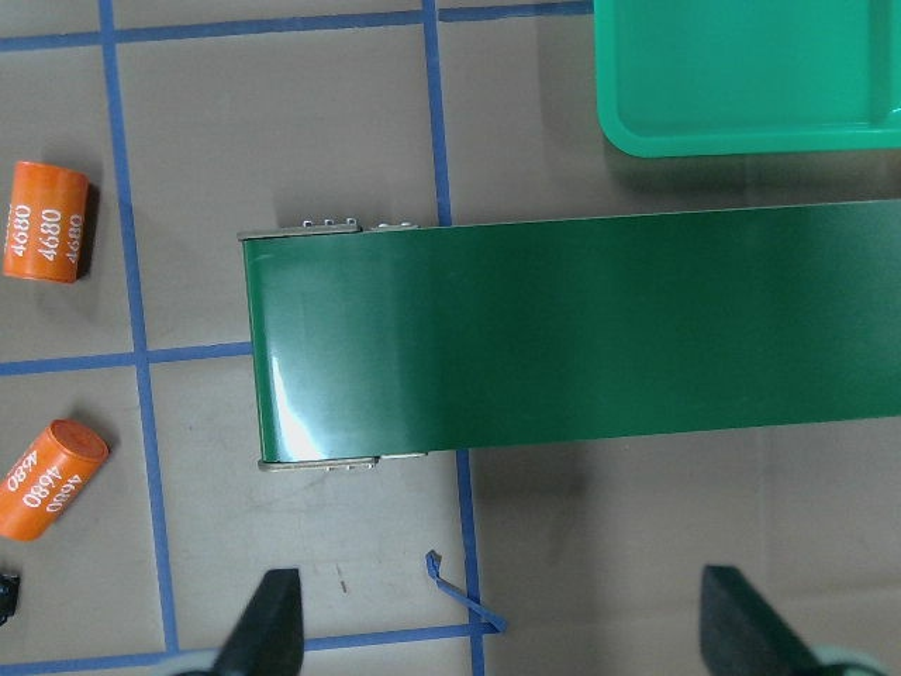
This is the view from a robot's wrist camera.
Question for the scene: gripper goes 10 centimeters ahead in its facing direction — is the orange cylinder at (x=66, y=454) still beyond it?
1. Yes 2. No
=> 1. Yes
State the lateral offset of the orange cylinder at (x=66, y=454) with respect to the gripper tips.
1. right: 29 centimeters 2. left: 29 centimeters
=> 2. left: 29 centimeters
